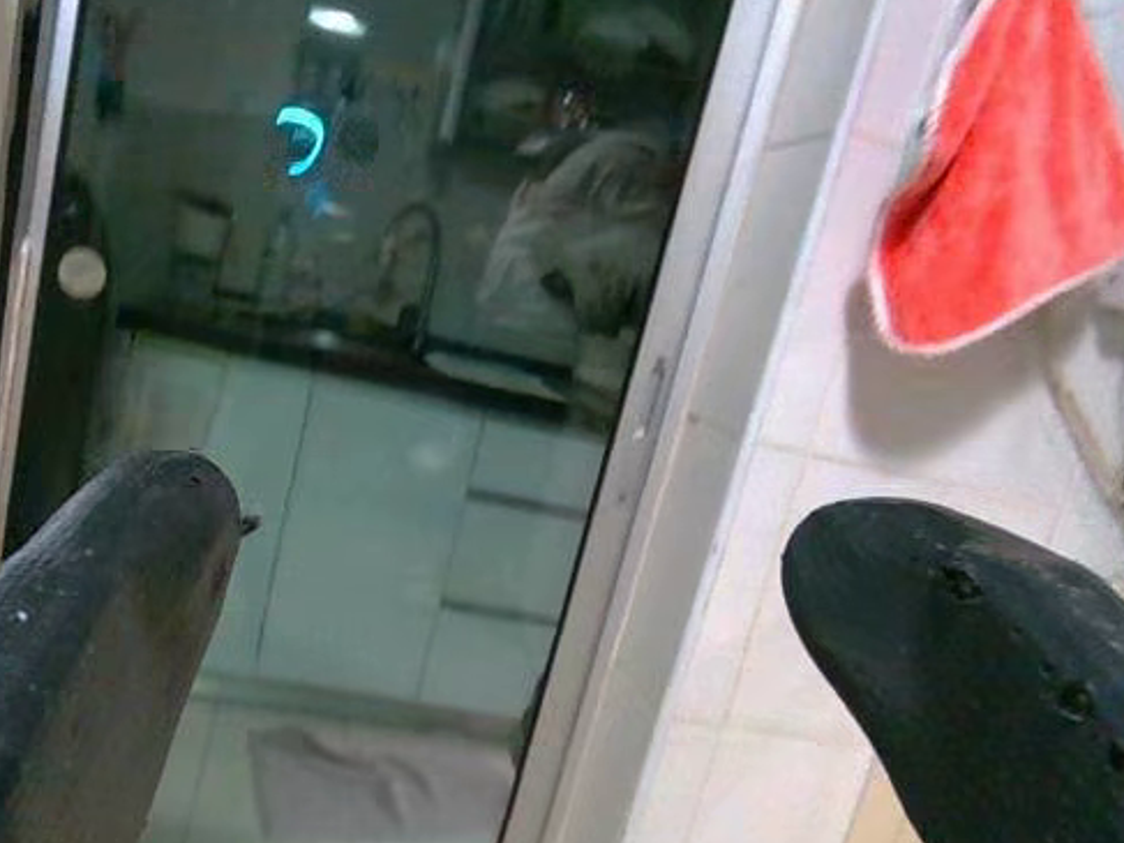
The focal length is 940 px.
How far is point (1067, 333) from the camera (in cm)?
80.7
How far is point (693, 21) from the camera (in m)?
0.93
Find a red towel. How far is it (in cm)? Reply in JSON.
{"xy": [1014, 148], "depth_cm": 69.6}
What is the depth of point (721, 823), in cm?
87.9
